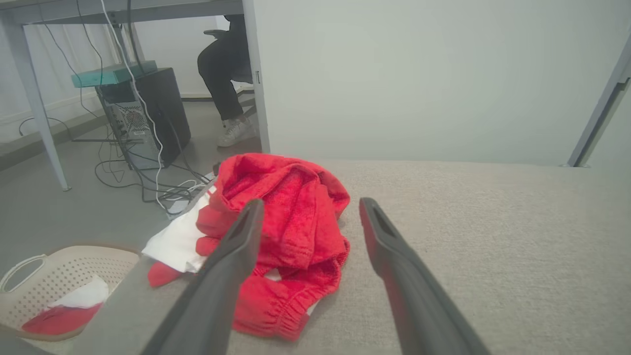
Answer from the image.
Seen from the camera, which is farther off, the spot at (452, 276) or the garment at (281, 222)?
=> the spot at (452, 276)
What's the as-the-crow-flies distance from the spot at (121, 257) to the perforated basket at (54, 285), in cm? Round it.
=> approx 19 centimeters
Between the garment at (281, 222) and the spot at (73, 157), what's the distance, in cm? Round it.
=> Estimated: 201 centimeters.
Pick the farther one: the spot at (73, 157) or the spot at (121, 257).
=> It's the spot at (73, 157).
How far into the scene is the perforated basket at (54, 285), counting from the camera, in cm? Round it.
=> Depth: 60 centimeters.
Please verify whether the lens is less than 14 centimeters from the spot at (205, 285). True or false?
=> True
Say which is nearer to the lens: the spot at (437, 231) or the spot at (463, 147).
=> The spot at (437, 231) is closer.
